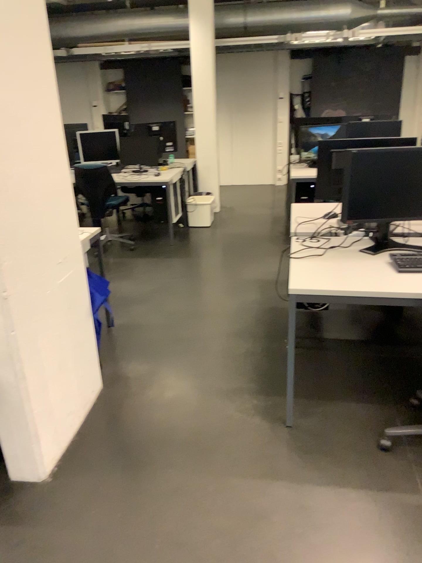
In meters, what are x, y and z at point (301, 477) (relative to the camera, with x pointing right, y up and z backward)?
(0.38, -0.85, -1.96)

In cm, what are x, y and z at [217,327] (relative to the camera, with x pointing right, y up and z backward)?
(5, -37, -327)

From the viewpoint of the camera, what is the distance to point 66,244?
215 centimetres

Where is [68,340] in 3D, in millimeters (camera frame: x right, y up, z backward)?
(-671, -310, -2203)

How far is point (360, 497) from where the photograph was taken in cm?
185

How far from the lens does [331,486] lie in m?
1.91

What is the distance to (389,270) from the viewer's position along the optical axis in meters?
2.16

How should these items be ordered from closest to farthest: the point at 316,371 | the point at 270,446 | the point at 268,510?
the point at 268,510
the point at 270,446
the point at 316,371

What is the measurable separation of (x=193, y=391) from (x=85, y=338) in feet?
2.14

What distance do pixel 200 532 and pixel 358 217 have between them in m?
1.63

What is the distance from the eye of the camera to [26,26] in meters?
1.81

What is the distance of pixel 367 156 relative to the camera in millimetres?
2377

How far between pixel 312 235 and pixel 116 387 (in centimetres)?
143

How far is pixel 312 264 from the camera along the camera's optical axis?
89.4 inches

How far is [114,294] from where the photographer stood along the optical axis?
152 inches

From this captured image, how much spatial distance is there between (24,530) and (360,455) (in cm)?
141

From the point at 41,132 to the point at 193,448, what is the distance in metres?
1.54

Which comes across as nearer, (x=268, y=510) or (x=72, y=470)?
(x=268, y=510)

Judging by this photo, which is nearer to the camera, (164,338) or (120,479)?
(120,479)

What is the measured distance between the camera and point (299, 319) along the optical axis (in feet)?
10.8

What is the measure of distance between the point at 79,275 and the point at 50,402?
631 mm

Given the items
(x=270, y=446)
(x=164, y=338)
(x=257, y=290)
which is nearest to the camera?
(x=270, y=446)
